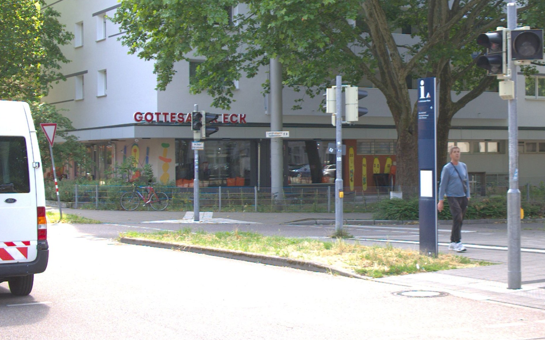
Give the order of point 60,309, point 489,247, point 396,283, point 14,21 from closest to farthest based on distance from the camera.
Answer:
point 60,309 → point 396,283 → point 489,247 → point 14,21

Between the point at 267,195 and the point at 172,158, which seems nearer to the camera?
the point at 267,195

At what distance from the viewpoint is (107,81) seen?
50.1 metres

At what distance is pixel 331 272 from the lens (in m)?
14.6

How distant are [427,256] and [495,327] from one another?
5781mm

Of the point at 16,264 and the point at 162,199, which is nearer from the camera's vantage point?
the point at 16,264

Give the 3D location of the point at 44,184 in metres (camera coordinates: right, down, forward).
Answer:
(-2.47, 0.16, 10.78)

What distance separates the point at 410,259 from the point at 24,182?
21.1ft

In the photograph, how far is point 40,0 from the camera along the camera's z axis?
4913 cm

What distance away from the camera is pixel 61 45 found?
49.2 meters

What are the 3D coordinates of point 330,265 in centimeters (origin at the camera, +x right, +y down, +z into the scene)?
(88, 142, 1498)

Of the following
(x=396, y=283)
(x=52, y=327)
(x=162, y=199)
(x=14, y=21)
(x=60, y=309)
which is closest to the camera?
(x=52, y=327)

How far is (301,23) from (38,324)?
1773 cm

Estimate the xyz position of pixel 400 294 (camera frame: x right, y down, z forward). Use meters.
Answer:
(1.57, 1.52, 12.31)

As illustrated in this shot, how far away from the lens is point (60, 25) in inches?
1921

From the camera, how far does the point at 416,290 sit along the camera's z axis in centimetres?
1287

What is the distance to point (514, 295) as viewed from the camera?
39.9ft

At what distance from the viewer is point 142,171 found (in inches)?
1817

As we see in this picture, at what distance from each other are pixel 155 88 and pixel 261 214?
14.4 meters

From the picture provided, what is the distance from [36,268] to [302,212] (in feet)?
74.9

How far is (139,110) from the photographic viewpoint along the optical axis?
46418mm

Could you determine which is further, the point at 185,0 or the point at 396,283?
the point at 185,0

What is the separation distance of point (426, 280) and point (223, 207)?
2105cm
